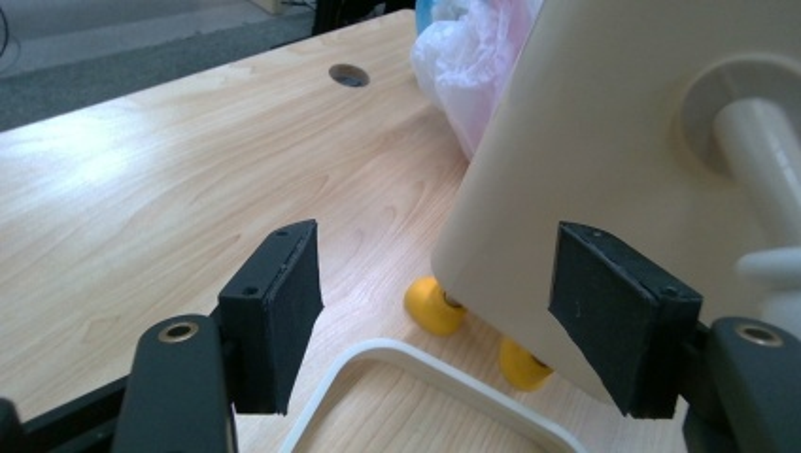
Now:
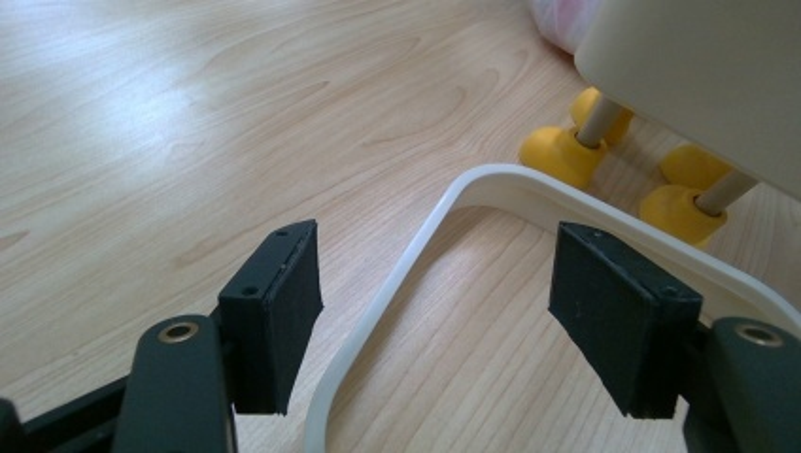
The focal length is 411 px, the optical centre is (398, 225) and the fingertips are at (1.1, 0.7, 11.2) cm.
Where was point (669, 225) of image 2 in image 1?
[515, 372]
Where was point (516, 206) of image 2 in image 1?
[394, 360]
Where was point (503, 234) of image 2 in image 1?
[382, 386]
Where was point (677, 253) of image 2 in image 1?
[507, 411]
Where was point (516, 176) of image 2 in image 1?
[389, 350]
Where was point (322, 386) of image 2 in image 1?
out of view
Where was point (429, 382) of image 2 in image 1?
out of view
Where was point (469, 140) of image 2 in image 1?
[362, 289]
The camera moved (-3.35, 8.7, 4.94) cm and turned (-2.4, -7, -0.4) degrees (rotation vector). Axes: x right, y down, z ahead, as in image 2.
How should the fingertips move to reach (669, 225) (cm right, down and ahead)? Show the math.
Same point in image 1: (515, 372)
Lens distortion: small
Corrected for the turn = (515, 372) rotated by (2.4, 7, 0.4) degrees = (568, 360)
Shift in y = 360 - 225 = 135 px
Pixels from centre = 360 - 225 = 135 px
Depth = (focal length * move down - pixels from centre * move ahead) / shift = (411 * 8.7 - 135 * 4.94) / 135 = (3575.7 - 666.9) / 135 = 2908.8 / 135 = 21.5 cm
Right of the camera: about 14.3 cm
Down from the camera: about 0.0 cm
From the fingertips = (right, down, depth) - fingertips = (14.3, 0.0, 21.5) - (1.1, 0.7, 11.2) = (13.2, -0.7, 10.3) cm
If I closed now, would that point be between the fingertips? no
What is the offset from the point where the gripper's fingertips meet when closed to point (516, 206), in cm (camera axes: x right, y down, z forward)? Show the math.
Same point in image 1: (394, 360)
Lens distortion: small
Corrected for the turn = (394, 360) rotated by (2.4, 7, 0.4) degrees = (443, 342)
Shift in y = 342 - 206 = 136 px
Pixels from centre = 342 - 225 = 117 px
Depth = (focal length * move down - pixels from centre * move ahead) / shift = (411 * 8.7 - 117 * 4.94) / 136 = (3575.7 - 577.98) / 136 = 2997.72 / 136 = 22.0 cm
Right of the camera = (x - centre x) * depth / focal length = (516 - 398) * 22.0 / 411 = 6.3 cm
Down from the camera = (y - centre y) * depth / focal length = (206 - 225) * 22.0 / 411 = -1.0 cm
From the fingertips = (right, down, depth) - fingertips = (6.3, -1.0, 22.0) - (1.1, 0.7, 11.2) = (5.2, -1.7, 10.8) cm
If I closed now, would that point be between the fingertips? no
